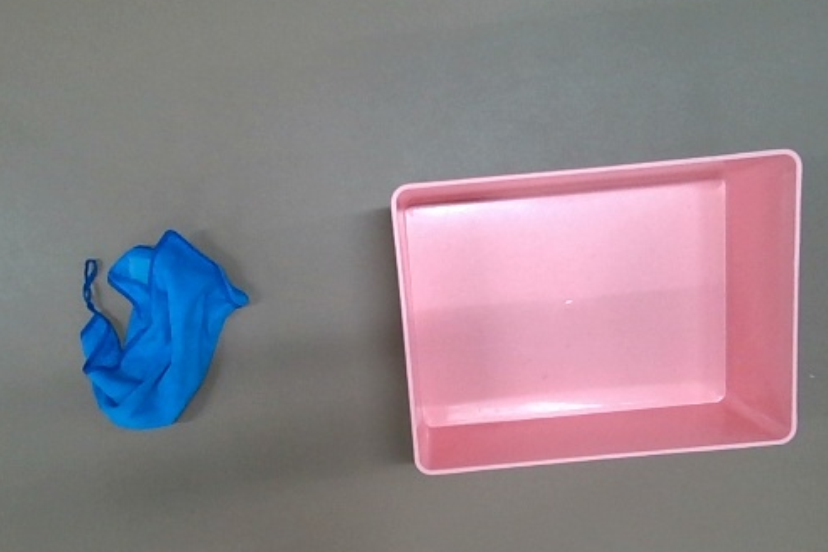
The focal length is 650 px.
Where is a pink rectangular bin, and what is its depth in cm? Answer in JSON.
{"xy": [429, 334], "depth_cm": 63.1}
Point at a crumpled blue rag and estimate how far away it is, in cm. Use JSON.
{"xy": [155, 331], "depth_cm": 62.1}
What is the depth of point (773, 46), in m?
0.571
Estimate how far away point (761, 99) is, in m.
0.580
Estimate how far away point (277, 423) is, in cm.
65.1
